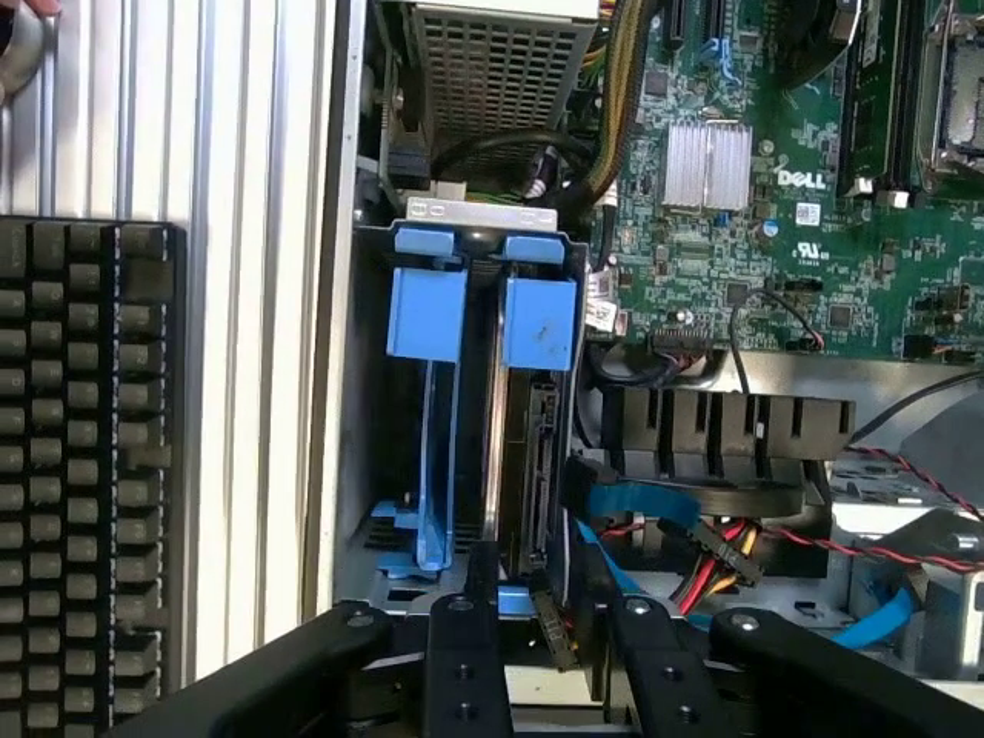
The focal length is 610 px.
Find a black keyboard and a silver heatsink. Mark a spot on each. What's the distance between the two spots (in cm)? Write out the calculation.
Black keyboard: at (89, 291), depth ~ 29.4 cm
Silver heatsink: at (709, 154), depth ~ 31.1 cm
Difference across the image ~ 31.8 cm
Depth difference = 31.1 - 29.4 = 1.7 cm
Distance = sqrt(difference across the image**2 + depth difference**2) = sqrt(31.8**2 + 1.7**2) = 31.8 cm
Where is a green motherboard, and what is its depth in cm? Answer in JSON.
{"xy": [886, 277], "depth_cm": 32.7}
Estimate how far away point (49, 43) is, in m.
0.324
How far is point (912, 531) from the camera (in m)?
0.214
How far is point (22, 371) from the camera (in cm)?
29.6
